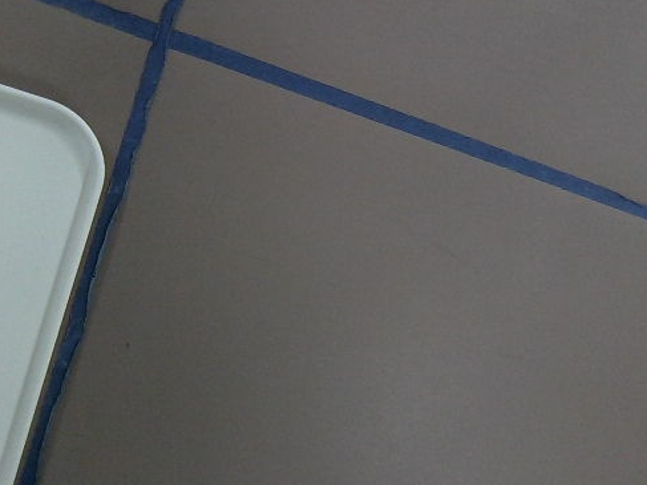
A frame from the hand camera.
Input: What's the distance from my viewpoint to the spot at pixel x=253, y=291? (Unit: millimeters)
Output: 350
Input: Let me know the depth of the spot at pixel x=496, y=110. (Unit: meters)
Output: 0.363
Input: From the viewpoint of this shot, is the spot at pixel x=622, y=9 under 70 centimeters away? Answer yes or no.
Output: Yes.
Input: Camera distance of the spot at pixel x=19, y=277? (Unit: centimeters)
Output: 32.1
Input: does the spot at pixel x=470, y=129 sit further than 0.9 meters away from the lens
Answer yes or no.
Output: No.
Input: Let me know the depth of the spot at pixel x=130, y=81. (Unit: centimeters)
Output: 32.0
